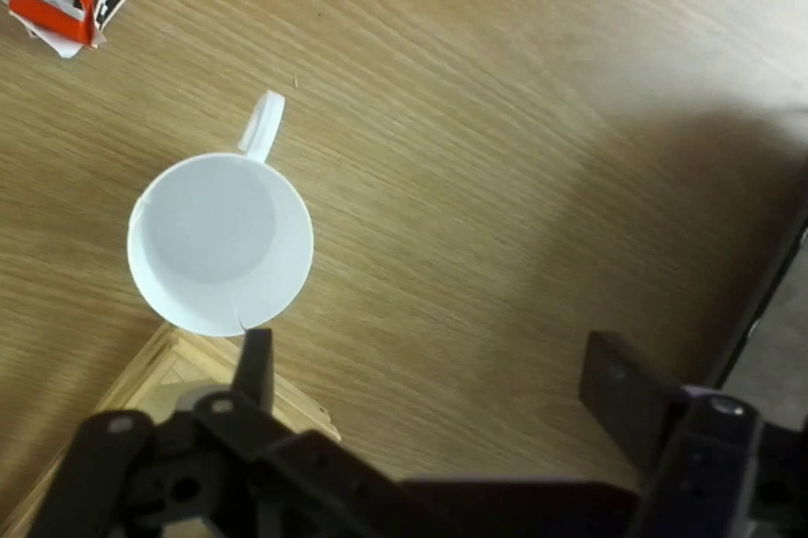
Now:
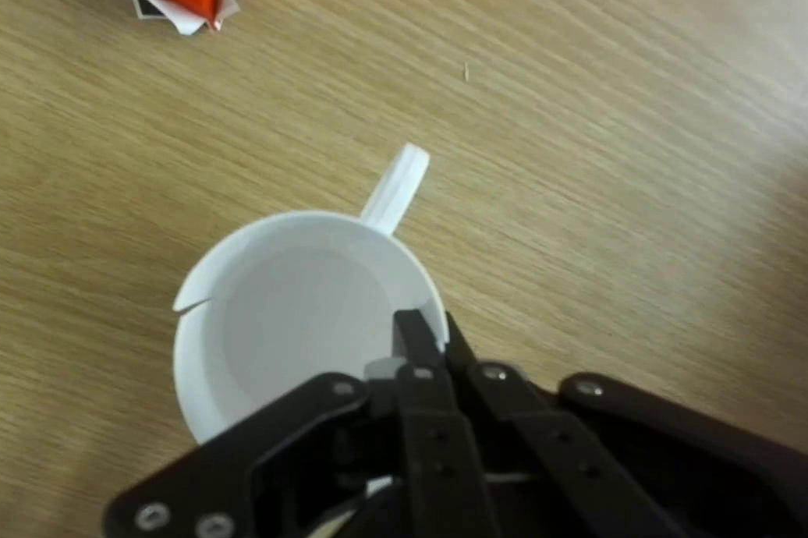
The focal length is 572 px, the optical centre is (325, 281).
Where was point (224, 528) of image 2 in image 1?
on the gripper
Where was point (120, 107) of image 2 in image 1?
[19, 108]
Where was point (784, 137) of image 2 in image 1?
[537, 132]
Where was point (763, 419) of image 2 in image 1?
[526, 338]
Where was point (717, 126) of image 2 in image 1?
[488, 123]
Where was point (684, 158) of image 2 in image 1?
[464, 147]
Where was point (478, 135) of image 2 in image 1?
[307, 130]
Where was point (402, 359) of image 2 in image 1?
on the gripper
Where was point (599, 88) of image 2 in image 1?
[398, 94]
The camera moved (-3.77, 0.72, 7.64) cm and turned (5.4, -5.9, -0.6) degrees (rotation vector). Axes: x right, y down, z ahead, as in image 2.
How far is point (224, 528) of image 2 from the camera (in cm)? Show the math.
Same point in image 1: it moves with the camera, so can't triangulate
Estimated depth ≈ 8.6 cm
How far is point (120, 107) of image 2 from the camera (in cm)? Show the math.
Same point in image 1: (19, 108)
Lens distortion: small
With the camera's turn undone = (19, 108) rotated by (-5.4, 5.9, 0.6) degrees = (98, 169)
Disparity in y = 169 − 107 = 62 px
Pixels from centre = 169 − 281 = -112 px
Depth = (focal length × move down − pixels from centre × move ahead) ÷ disparity = (572 × 0.72 − (-112) × 7.64) ÷ 62 = (411.84 − (-855.68)) ÷ 62 = 1267.52 ÷ 62 = 20.4 cm
